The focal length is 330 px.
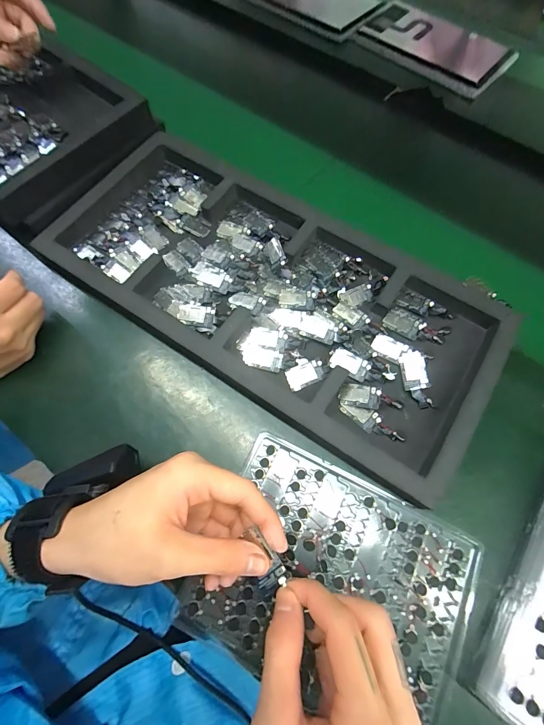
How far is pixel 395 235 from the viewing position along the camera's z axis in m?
0.472

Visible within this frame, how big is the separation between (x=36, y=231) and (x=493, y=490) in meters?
0.539

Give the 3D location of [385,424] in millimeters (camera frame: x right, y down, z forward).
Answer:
(109, 59, 316)

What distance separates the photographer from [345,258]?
1.236ft

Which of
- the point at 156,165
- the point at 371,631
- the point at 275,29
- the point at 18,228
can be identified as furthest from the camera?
the point at 275,29

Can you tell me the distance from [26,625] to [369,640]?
33.5cm

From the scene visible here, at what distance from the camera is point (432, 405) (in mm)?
321

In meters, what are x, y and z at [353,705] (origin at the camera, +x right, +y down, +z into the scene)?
(0.038, 0.161, 0.154)

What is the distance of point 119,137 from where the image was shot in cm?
39.2

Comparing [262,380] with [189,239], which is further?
[189,239]

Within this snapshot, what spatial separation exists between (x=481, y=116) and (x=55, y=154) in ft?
2.145

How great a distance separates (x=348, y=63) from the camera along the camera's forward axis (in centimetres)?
58.6

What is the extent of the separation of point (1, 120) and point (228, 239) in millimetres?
327

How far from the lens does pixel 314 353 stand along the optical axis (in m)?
0.338

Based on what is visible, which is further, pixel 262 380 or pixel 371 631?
pixel 262 380

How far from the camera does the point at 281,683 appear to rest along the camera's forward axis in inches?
6.69

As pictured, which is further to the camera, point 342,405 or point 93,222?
point 93,222

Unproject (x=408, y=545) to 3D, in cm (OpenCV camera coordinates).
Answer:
(12.0, 16.1, 29.0)

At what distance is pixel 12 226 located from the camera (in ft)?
1.174

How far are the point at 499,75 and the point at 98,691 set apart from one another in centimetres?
101.4

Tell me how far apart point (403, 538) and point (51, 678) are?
1.108 ft

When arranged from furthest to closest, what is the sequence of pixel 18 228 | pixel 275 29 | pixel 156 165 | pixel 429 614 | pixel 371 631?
pixel 275 29, pixel 156 165, pixel 18 228, pixel 429 614, pixel 371 631

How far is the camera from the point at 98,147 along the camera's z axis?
38.6cm
